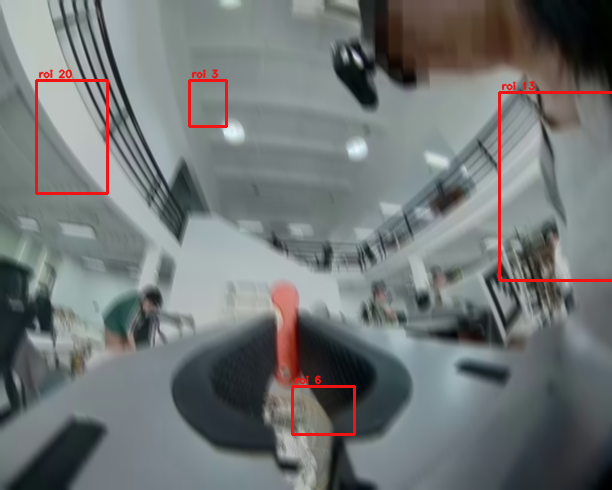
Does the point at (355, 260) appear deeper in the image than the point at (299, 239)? no
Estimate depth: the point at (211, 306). 3.36 m
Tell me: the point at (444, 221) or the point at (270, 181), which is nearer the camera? the point at (444, 221)
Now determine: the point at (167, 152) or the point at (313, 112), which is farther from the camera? the point at (313, 112)
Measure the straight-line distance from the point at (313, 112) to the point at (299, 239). 5.86 m
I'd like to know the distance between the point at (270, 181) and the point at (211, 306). 4.34 m
